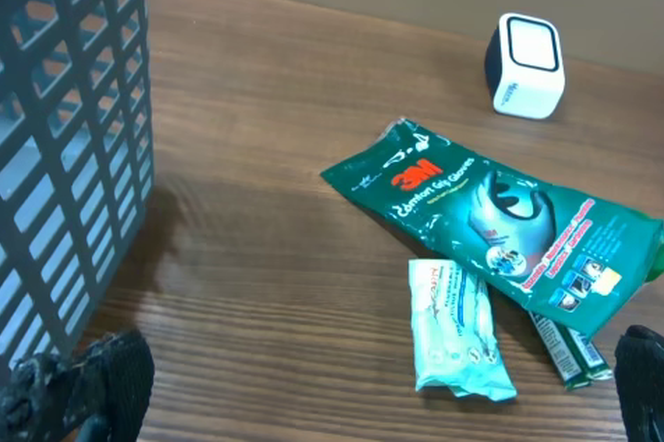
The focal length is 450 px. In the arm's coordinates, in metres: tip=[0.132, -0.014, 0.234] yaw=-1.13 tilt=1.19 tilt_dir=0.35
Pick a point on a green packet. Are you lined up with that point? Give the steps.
Green packet: at (567, 248)
Spot straight below the gripper: below the picture
Error right in the picture ≈ 0.188 m
Error up in the picture ≈ 0.171 m
Picture right, in the arm's axes = (cos(yaw), sin(yaw)) = (cos(-1.13), sin(-1.13)) = (0.427, -0.904)
Picture up, in the arm's axes = (-sin(yaw), cos(yaw)) = (0.904, 0.427)
Move = error right × picture right + error up × picture up = 0.188 × (0.427, -0.904) + 0.171 × (0.904, 0.427) = (0.235, -0.097) m
New position = tip + move = (0.132, -0.014) + (0.235, -0.097) = (0.367, -0.111) m
Distance to move = √(0.235² + (-0.097)²) = 0.254 m
Lined up (within 0.02 m)? 0.254 ≥ 0.02, so no
